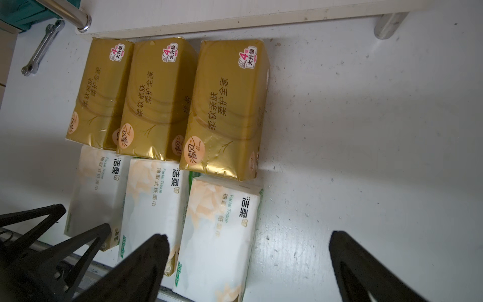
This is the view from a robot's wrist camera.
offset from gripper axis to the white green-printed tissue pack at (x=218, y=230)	Left 1.3 in and down 3.3 in
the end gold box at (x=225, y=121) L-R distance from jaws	Left 0.9 in
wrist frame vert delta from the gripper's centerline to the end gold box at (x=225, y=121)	Up 1.1 in
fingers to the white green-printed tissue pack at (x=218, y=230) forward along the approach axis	3.0 in
